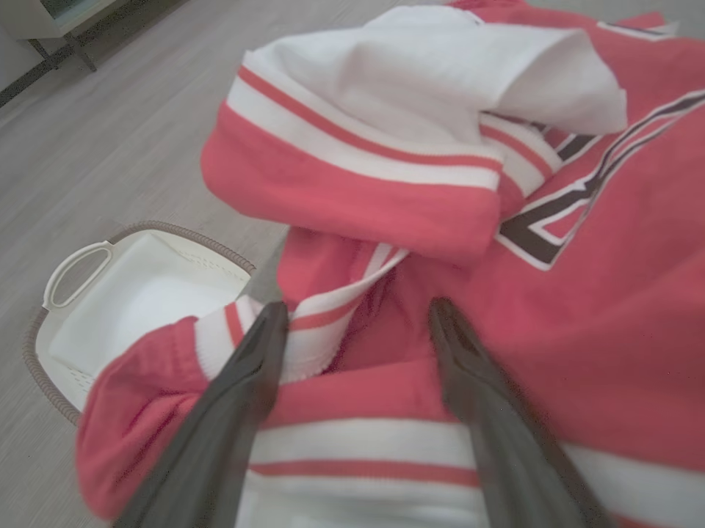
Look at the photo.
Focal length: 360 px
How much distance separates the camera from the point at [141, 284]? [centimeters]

53.2

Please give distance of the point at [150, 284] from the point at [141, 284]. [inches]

0.5

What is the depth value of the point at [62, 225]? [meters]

0.843

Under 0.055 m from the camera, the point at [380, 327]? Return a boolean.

False

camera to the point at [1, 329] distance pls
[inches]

27.1

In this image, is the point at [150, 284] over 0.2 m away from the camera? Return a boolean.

True

